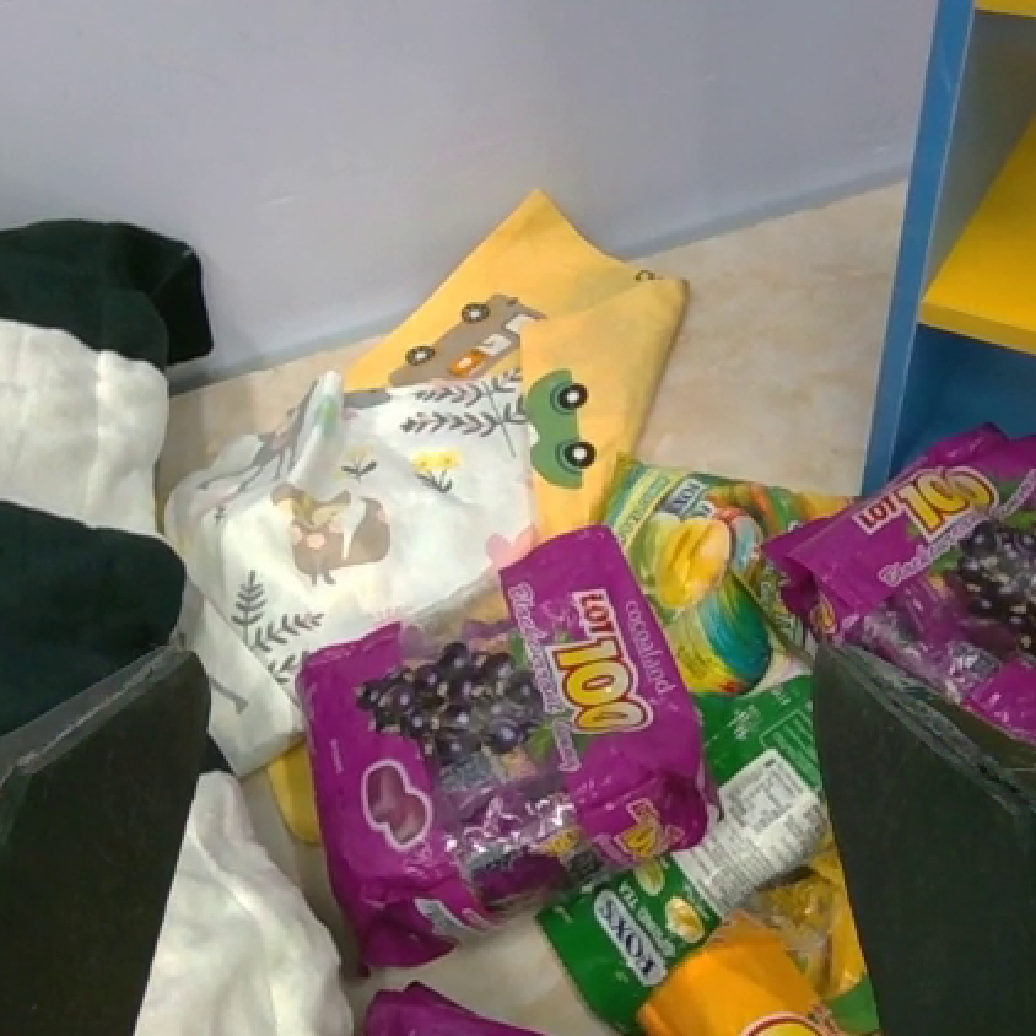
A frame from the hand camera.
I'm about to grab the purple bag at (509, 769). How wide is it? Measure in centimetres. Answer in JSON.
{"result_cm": 15.3}
